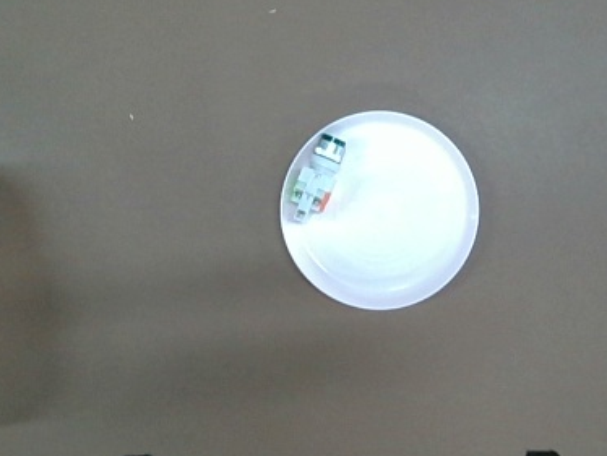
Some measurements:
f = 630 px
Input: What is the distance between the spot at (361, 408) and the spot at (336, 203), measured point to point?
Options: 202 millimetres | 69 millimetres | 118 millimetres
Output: 202 millimetres
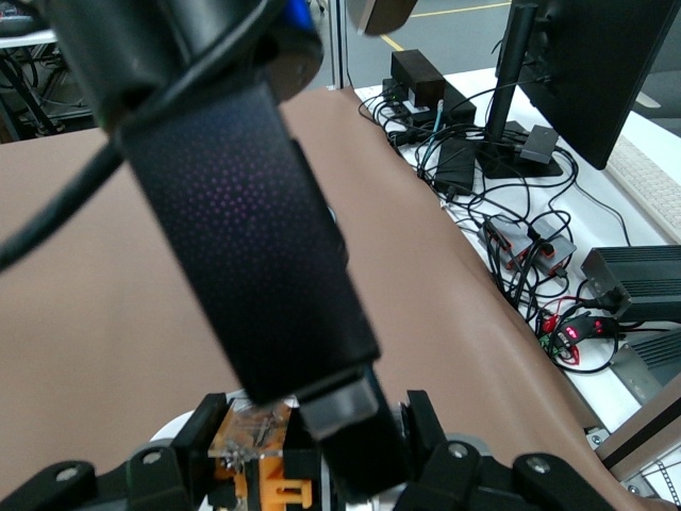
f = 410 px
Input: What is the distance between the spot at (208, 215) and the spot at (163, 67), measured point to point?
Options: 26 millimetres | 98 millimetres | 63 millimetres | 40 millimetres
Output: 40 millimetres
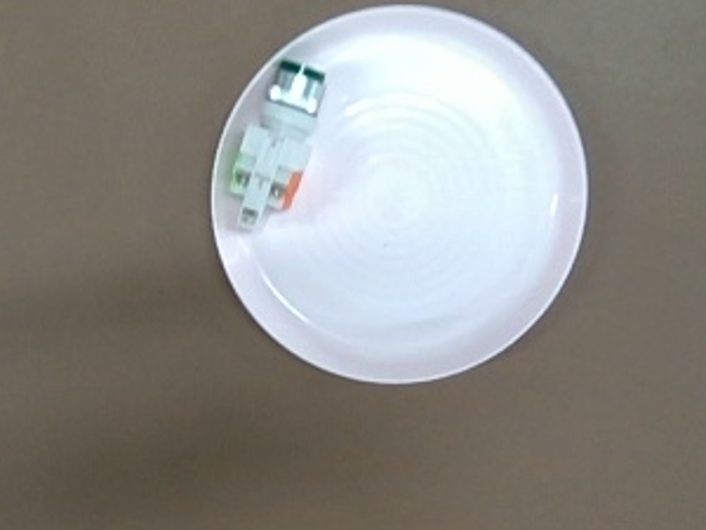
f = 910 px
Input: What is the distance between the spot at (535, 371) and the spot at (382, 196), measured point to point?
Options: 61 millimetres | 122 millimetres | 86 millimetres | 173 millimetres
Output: 122 millimetres
